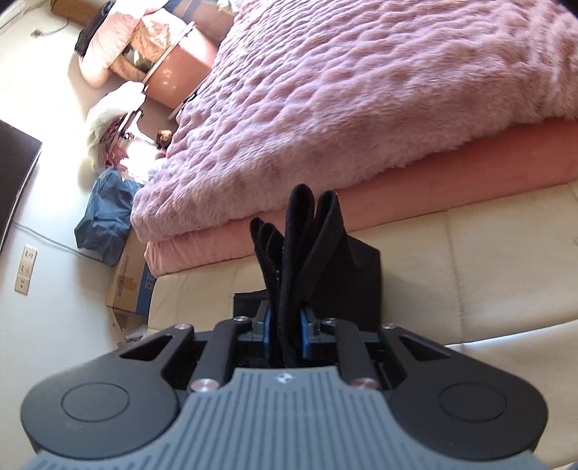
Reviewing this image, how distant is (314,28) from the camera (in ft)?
1.821

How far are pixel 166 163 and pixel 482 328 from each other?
2.778ft

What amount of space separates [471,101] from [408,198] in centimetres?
15.4

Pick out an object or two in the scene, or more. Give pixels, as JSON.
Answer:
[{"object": "pants", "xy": [307, 231]}]

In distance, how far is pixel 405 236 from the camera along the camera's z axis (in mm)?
324

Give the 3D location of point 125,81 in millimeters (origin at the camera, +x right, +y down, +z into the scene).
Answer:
(-1150, -1151, 1418)

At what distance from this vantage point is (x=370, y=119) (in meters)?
0.300

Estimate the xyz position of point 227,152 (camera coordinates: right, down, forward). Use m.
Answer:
(-0.108, -0.167, 0.471)

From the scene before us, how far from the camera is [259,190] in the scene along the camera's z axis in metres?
0.415

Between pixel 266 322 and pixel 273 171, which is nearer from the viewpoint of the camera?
pixel 266 322

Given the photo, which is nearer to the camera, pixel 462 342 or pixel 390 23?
pixel 462 342

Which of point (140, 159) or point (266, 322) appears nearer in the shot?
point (266, 322)

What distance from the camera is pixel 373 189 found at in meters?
0.354

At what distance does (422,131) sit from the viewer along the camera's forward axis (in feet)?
0.894

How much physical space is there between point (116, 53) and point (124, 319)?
1619 millimetres

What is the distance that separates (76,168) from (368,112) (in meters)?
1.704

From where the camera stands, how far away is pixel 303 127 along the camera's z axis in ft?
1.185

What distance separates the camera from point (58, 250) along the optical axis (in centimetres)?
110.7
